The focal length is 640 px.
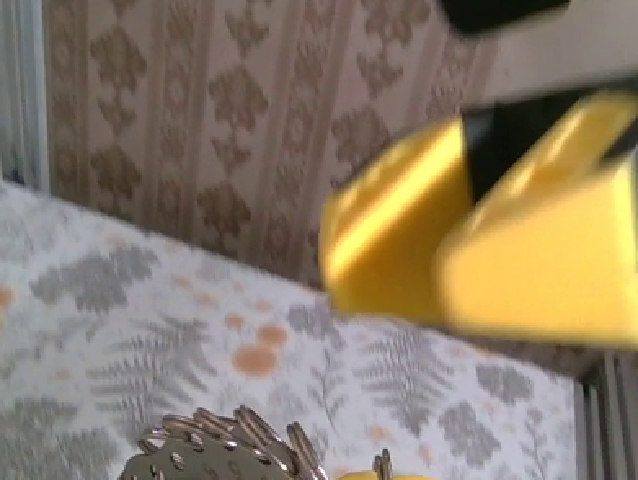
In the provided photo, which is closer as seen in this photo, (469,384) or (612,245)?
(612,245)

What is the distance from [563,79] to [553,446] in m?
0.47

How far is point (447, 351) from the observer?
648 millimetres

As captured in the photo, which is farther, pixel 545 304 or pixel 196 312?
pixel 196 312

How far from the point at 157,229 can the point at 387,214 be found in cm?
69.9

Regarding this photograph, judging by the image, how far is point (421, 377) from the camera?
605 millimetres

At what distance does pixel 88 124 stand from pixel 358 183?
2.228 ft

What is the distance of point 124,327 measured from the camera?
59.3cm

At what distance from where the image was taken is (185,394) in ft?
1.76

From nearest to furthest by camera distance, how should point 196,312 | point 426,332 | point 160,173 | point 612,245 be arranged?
point 612,245 < point 196,312 < point 426,332 < point 160,173

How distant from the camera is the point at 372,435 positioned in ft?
1.75

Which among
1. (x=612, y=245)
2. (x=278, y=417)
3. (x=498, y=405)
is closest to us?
(x=612, y=245)

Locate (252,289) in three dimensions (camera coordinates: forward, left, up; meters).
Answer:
(0.676, 0.069, -0.053)

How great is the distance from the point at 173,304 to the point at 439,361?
0.884 ft

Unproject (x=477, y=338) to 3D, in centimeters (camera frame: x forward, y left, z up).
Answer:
(70.1, -17.9, -11.1)

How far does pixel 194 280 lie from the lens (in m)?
0.67

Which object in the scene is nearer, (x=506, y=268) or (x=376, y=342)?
(x=506, y=268)

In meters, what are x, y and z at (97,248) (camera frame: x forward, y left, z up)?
(0.689, 0.231, -0.010)

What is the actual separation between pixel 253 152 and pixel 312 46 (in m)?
0.14

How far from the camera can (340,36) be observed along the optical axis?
629mm

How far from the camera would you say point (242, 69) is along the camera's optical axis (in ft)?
2.23

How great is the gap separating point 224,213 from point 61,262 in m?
0.19

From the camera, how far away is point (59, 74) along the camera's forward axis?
0.76 metres
